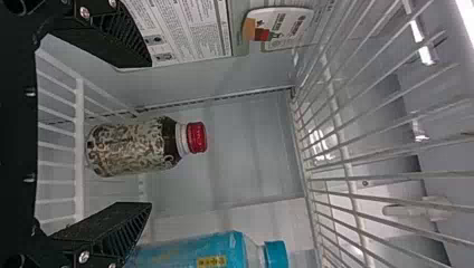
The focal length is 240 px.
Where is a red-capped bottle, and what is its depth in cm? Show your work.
Pixel: (143, 147)
Edge pixels: (87, 153), (205, 137)
Apparent size = sqrt((205 - 87)**2 + (153 - 137)**2) = 119 px
Real size ~ 12.9 cm
Depth = focal length * real size / apparent size = 240 * 12.9 / 119 = 26.0 cm
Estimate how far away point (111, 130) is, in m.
0.270
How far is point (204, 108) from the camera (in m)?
0.446
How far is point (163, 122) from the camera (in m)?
0.275
